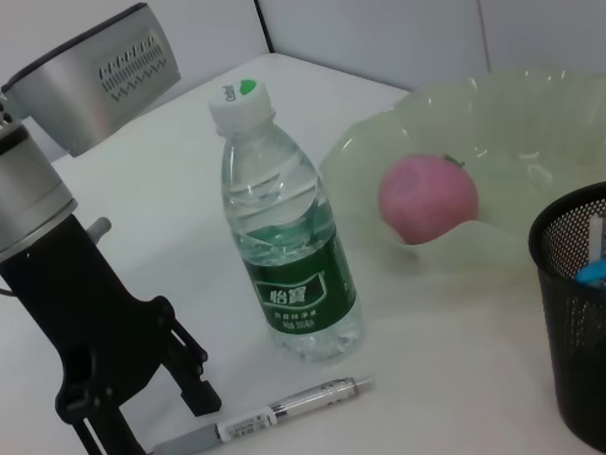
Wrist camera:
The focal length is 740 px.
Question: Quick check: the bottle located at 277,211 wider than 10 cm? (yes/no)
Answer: No.

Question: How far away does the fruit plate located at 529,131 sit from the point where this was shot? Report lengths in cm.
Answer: Roughly 56.5 cm.

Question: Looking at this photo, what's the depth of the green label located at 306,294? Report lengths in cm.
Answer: 43.0 cm from the camera.

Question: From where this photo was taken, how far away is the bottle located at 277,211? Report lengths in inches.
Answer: 16.0 in.

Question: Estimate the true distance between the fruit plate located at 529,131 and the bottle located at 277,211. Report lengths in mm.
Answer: Just about 262 mm.

